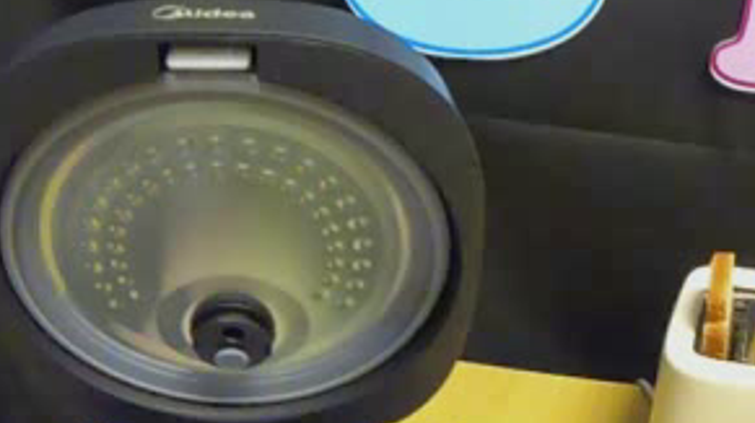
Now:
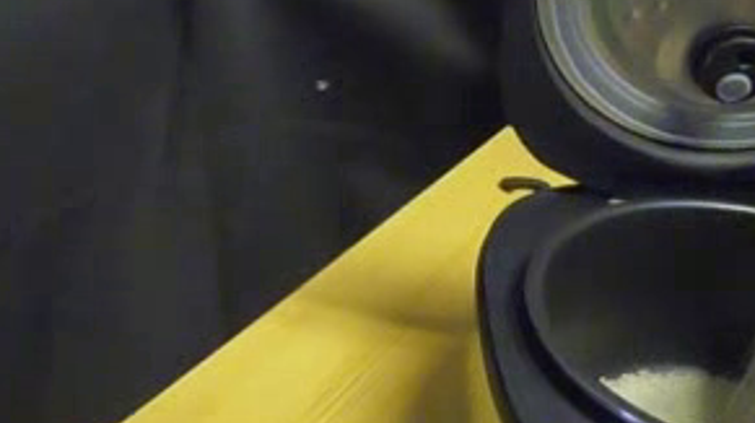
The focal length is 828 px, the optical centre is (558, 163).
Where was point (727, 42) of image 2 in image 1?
[212, 320]
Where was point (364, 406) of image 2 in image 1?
out of view
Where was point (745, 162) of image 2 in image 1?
[291, 412]
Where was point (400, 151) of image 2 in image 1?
hidden
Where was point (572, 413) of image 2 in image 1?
out of view
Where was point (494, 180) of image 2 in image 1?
hidden
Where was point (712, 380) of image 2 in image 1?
out of view
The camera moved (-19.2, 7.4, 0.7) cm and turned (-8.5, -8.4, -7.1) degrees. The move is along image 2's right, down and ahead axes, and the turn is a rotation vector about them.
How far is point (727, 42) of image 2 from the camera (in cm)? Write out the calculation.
Match in image 1: (212, 320)
Lens distortion: too large to triangulate
Depth ~ 38.8 cm
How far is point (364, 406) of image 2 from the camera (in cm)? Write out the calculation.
Match in image 1: out of view, so can't triangulate
Depth ~ 45.7 cm
